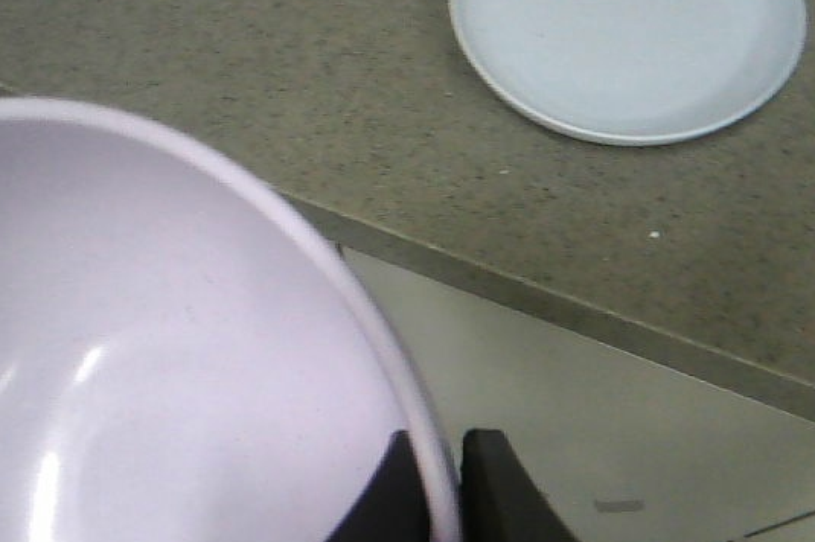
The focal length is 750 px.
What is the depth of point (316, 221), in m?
0.446
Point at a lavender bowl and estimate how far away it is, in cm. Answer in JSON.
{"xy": [162, 413], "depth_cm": 15.7}
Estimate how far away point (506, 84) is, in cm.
44.8
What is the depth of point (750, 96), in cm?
45.2
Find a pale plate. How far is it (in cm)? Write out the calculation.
Position in the image: (626, 41)
Opposite edges: (462, 51), (803, 51)
Size in the image = 803 − 462 = 341 px
Actual size ≈ 20.9 cm
Distance from the camera = focal length × actual size ÷ size in the image = 750 × 20.9 ÷ 341 = 46.0 cm
